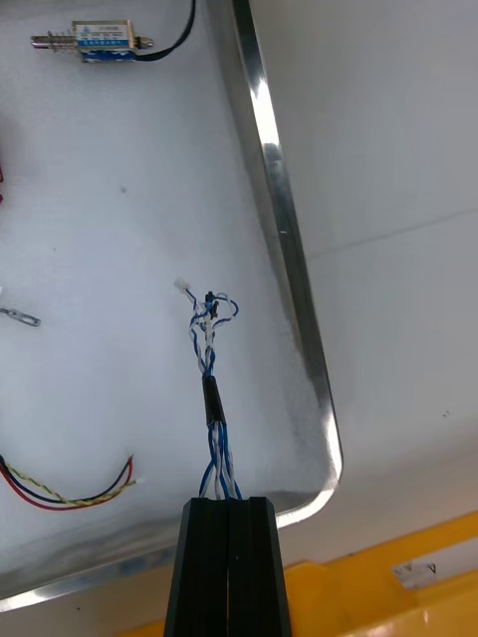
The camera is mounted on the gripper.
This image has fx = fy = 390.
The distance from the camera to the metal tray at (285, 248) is 0.223m.
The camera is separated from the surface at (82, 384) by 0.242m.
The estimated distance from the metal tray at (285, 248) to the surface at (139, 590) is 0.261m.
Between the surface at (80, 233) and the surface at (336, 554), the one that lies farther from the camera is the surface at (336, 554).
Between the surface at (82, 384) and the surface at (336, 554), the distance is 0.229m.
